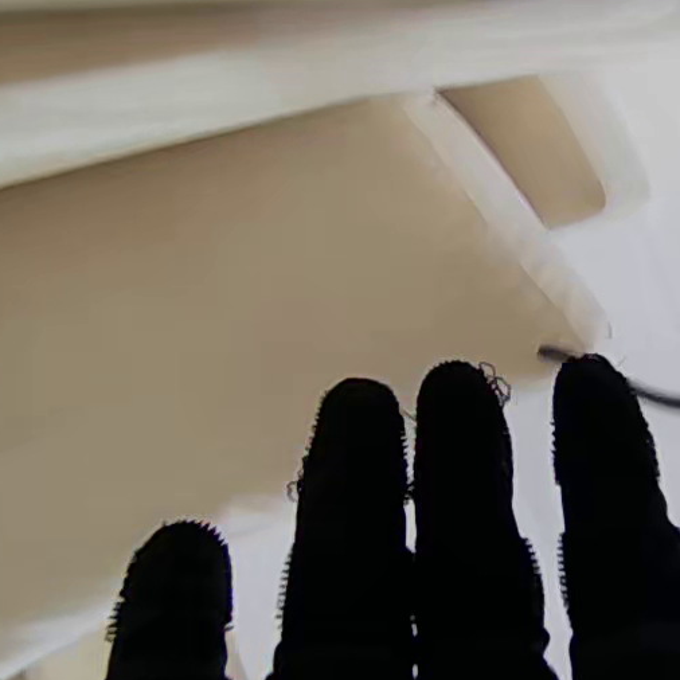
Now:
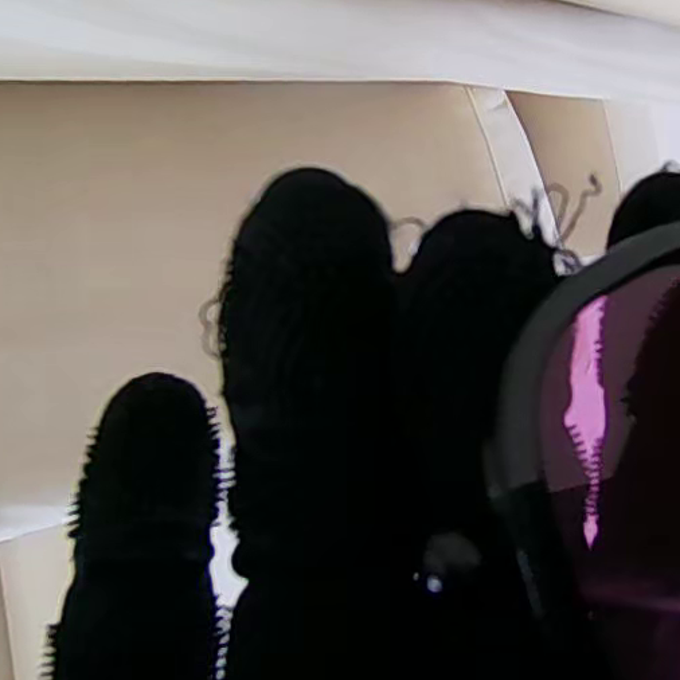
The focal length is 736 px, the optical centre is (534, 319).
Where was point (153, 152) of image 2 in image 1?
[92, 240]
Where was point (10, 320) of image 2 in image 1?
out of view
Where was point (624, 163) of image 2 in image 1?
[584, 130]
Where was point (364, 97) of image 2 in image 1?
[293, 136]
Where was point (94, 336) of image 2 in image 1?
[75, 432]
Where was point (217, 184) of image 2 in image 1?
[164, 255]
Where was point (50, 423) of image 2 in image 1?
[49, 531]
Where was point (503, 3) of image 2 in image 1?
[406, 11]
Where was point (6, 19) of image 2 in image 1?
out of view
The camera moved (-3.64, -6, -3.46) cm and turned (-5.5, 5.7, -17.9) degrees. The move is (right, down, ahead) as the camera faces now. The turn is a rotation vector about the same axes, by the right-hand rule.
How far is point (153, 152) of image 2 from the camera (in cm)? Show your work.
Match in image 1: (92, 240)
Lens distortion: small
Without the rotation = (92, 240) rotated by (5.5, -5.7, 17.9) degrees = (37, 3)
Disparity in y = 3 - 152 = -149 px
Pixels from centre = 3 - 319 = -316 px
Depth = (focal length * move down - pixels from centre * move ahead) / disparity = (736 * (-6) - (-316) * (-3.46)) / (-149) = (-4416 - 1093.36) / (-149) = -5509.36 / (-149) = 37.0 cm
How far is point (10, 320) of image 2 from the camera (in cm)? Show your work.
Match in image 1: out of view, so can't triangulate
Depth by eye ≈ 33.3 cm
